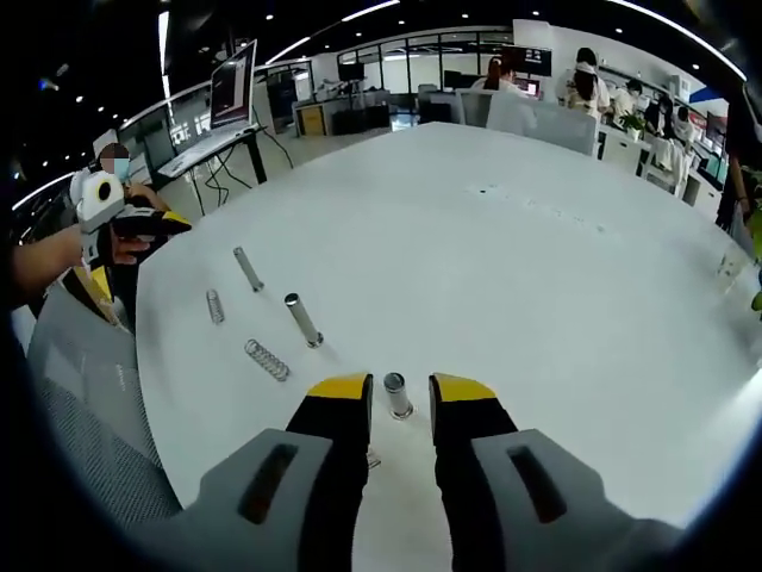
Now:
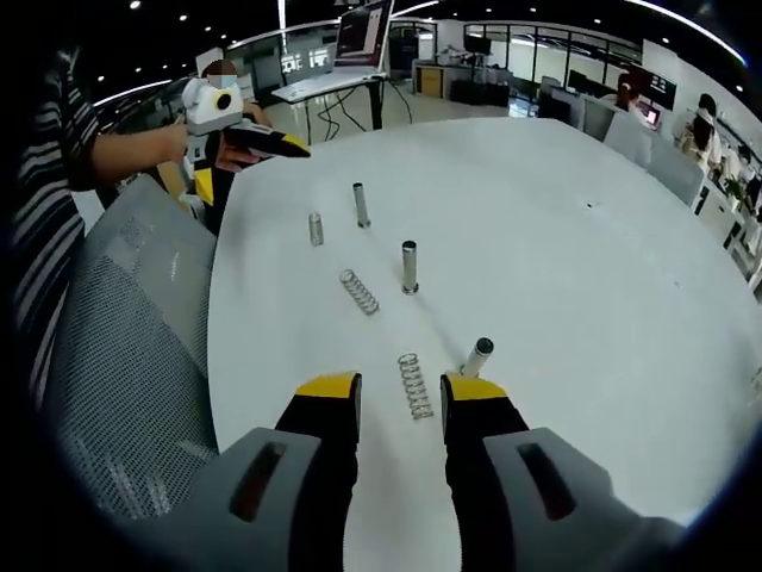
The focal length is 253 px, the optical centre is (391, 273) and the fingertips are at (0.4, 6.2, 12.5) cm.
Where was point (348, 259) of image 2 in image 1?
[250, 328]
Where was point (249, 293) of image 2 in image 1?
[177, 388]
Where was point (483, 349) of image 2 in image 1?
[393, 386]
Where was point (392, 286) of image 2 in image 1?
[297, 344]
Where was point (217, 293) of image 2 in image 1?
[148, 394]
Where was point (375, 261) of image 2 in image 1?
[275, 323]
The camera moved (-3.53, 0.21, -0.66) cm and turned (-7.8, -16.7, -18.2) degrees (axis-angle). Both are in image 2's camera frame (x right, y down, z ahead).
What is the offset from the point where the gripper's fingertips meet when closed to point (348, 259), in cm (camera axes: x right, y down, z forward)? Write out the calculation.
Match in image 1: (250, 328)
Lens distortion: too large to triangulate
Depth ≈ 28.5 cm
Right of the camera = (x − centre x) × depth ÷ focal length = (348 − 391) × 28.5 ÷ 253 = -4.8 cm
Down from the camera = (y − centre y) × depth ÷ focal length = (259 − 273) × 28.5 ÷ 253 = -1.6 cm
From the fingertips = (right, down, depth) − fingertips = (-4.8, -1.6, 28.5) − (0.4, 6.2, 12.5) = (-5.2, -7.8, 16.0) cm
Is that point where the fingertips would close? no
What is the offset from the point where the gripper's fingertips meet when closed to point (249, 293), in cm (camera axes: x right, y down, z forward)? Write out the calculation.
Match in image 1: (177, 388)
Lens distortion: too large to triangulate
Depth ≈ 25.6 cm
Right of the camera ≈ -16.2 cm
Down from the camera ≈ 2.3 cm
From the fingertips = (right, down, depth) − fingertips = (-16.2, 2.3, 25.6) − (0.4, 6.2, 12.5) = (-16.6, -3.9, 13.1) cm
Is that point where the fingertips would close? no
